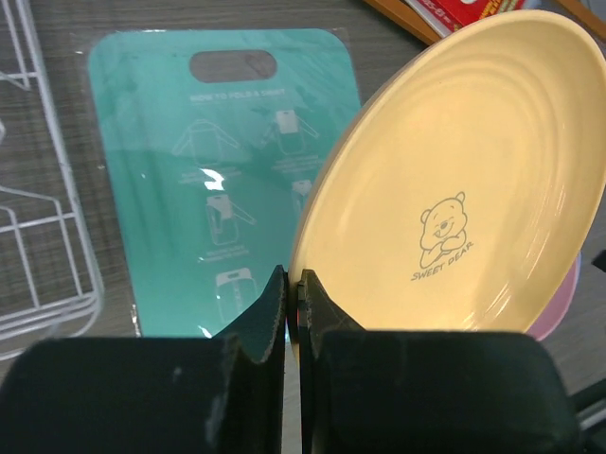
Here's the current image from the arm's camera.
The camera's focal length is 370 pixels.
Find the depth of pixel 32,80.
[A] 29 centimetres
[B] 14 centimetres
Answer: A
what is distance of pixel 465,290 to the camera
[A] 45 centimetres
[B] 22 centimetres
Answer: B
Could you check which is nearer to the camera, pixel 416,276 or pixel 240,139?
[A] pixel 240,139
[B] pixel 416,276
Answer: B
